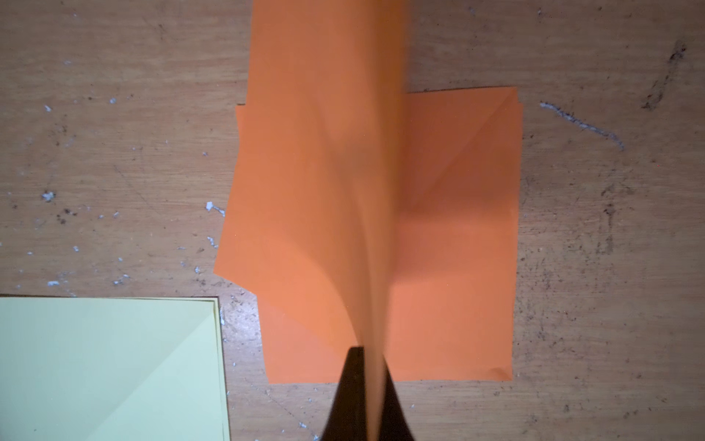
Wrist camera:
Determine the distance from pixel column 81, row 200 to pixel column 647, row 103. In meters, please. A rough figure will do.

0.40 m

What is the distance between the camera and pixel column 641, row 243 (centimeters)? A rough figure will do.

18 cm

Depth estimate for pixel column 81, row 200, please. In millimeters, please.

178 mm

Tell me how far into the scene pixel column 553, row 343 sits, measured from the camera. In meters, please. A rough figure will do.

0.19 m

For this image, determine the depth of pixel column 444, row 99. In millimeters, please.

166 mm

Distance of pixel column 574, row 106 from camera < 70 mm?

No

